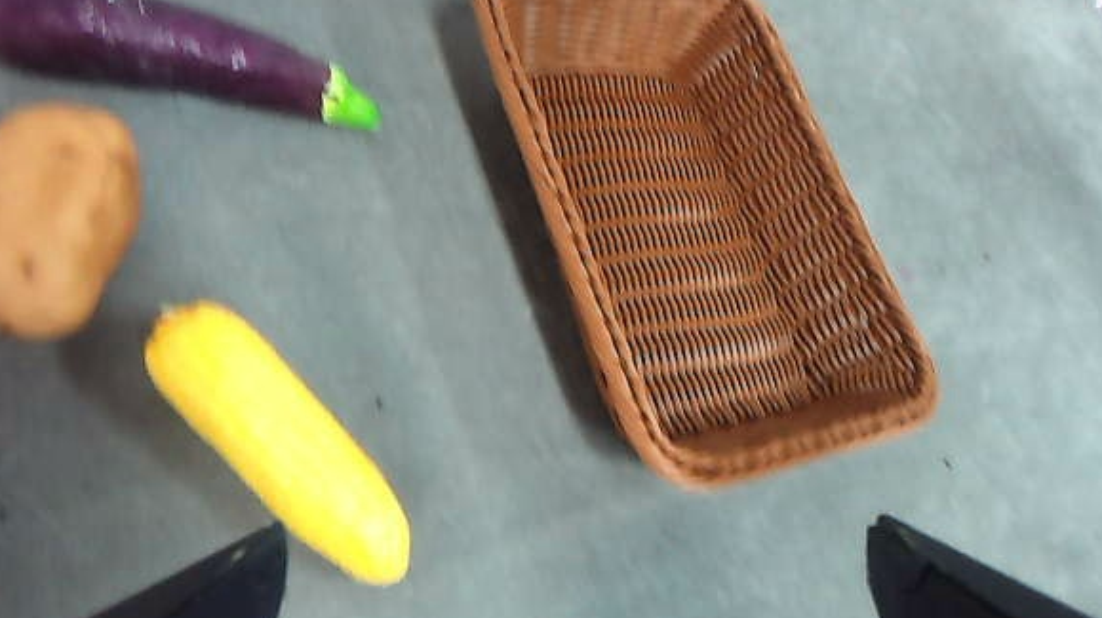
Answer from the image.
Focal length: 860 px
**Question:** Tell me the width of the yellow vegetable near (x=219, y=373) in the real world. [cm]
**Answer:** 4.0 cm

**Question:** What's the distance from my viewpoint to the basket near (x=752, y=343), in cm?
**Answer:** 49.4 cm

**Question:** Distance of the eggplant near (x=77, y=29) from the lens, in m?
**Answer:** 0.367 m

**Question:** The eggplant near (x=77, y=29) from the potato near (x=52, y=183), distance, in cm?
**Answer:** 9.3 cm

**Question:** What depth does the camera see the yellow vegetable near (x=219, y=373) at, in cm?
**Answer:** 32.9 cm

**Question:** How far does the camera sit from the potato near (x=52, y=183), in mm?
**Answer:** 317 mm

